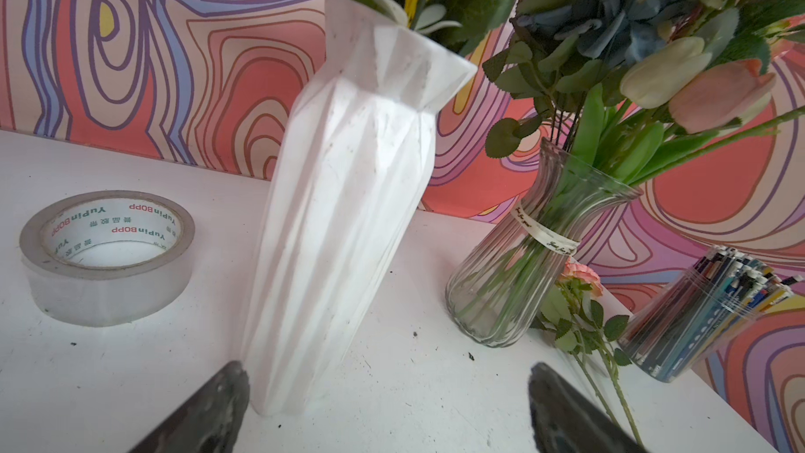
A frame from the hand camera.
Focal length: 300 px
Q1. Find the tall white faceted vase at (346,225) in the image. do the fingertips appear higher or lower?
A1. lower

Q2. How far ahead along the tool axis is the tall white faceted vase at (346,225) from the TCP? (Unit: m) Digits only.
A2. 0.055

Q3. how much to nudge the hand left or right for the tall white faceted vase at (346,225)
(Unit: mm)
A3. left: 16

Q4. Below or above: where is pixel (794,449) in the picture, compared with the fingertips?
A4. below

